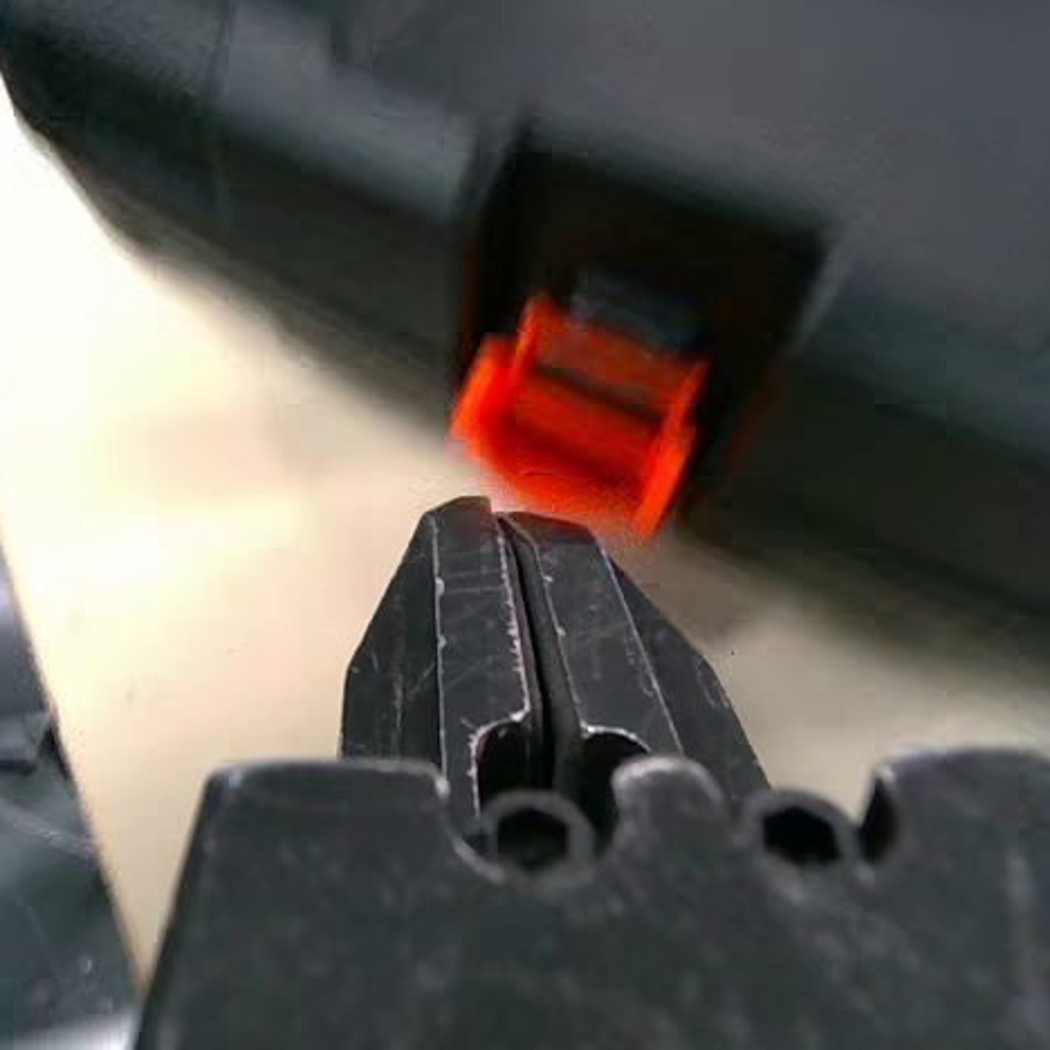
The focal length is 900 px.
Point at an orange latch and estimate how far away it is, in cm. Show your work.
Position in the image: (575, 411)
Endpoints: (470, 374), (687, 460)
Apparent size = sqrt((687 - 470)**2 + (460 - 374)**2) = 233 px
True size ~ 2.8 cm
Distance = focal length * true size / apparent size = 900 * 2.8 / 233 = 10.8 cm
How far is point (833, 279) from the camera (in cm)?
8.8
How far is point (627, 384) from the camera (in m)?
0.107
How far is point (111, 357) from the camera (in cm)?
16.3
